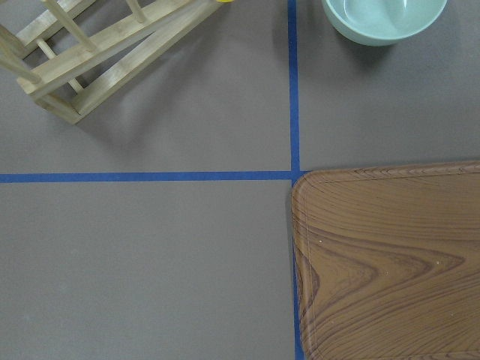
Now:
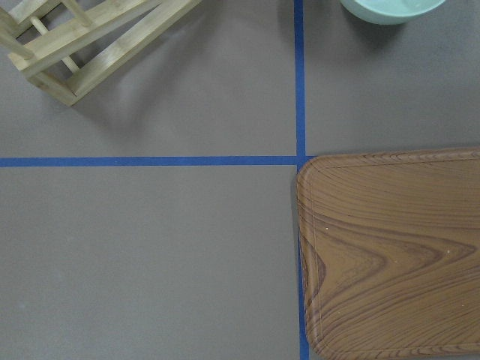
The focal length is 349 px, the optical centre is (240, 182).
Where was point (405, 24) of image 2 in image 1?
[394, 45]
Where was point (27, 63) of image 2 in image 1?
[34, 87]
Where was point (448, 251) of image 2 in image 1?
[437, 262]
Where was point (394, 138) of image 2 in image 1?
[384, 153]
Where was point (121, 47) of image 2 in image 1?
[124, 68]
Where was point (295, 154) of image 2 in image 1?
[289, 169]
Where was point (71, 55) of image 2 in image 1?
[76, 77]
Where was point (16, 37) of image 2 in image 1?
[23, 59]
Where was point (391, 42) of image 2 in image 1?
[381, 61]
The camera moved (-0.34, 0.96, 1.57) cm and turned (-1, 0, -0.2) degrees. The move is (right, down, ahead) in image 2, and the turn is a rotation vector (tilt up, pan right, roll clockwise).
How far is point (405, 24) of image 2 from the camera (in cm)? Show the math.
Match in image 1: (394, 45)
Lens distortion: small
Corrected for the turn = (394, 45) rotated by (1, 0, 0.2) degrees = (396, 38)
Parallax in y = 38 - 24 = 14 px
Pixels from centre = 38 - 182 = -144 px
Depth = (focal length · move down - pixels from centre · move ahead) / parallax = (349 · 0.96 - (-144) · 1.57) / 14 = (335.04 - (-226.08)) / 14 = 561.12 / 14 = 40.1 cm
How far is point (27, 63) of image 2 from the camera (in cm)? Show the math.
Match in image 1: (34, 87)
Lens distortion: small
Corrected for the turn = (34, 87) rotated by (1, 0, 0.2) degrees = (33, 80)
Parallax in y = 80 - 63 = 17 px
Pixels from centre = 80 - 182 = -102 px
Depth = (focal length · move down - pixels from centre · move ahead) / parallax = (349 · 0.96 - (-102) · 1.57) / 17 = (335.04 - (-160.14)) / 17 = 495.18 / 17 = 29.1 cm
